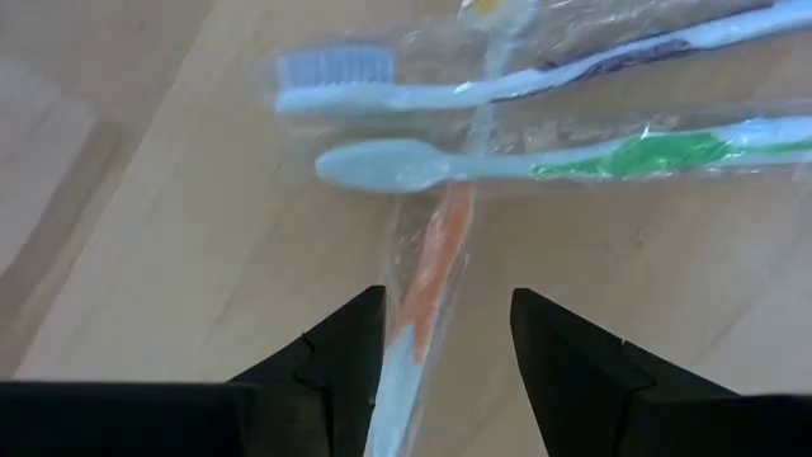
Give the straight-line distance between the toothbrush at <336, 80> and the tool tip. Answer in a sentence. It measures 7.0 centimeters.
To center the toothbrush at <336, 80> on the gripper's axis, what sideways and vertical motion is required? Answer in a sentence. It's 3.1 centimeters to the left and 5.6 centimeters up in the gripper's frame.
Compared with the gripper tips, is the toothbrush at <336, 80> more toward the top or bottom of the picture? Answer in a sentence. The toothbrush at <336, 80> is nearer the top of the picture than the gripper tips.
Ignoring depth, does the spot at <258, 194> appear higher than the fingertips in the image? Yes.
